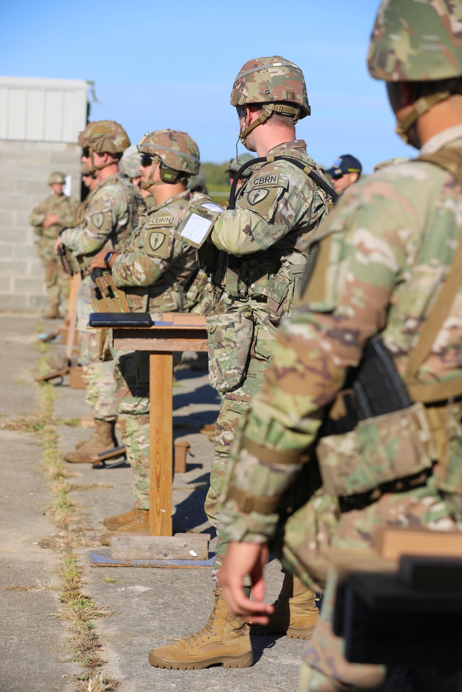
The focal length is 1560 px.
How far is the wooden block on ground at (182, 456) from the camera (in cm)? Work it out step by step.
Edges: (182, 440), (182, 473)
True size ≈ 25.3 cm
Size in the image = 473 - 440 = 33 px
Distance = focal length × true size / size in the image = 1560 × 25.3 / 33 = 1196.0 cm
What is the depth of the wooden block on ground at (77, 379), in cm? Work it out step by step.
Edges: (77, 366), (77, 388)
True size ≈ 25.9 cm
Size in the image = 388 - 366 = 22 px
Distance = focal length × true size / size in the image = 1560 × 25.9 / 22 = 1836.5 cm
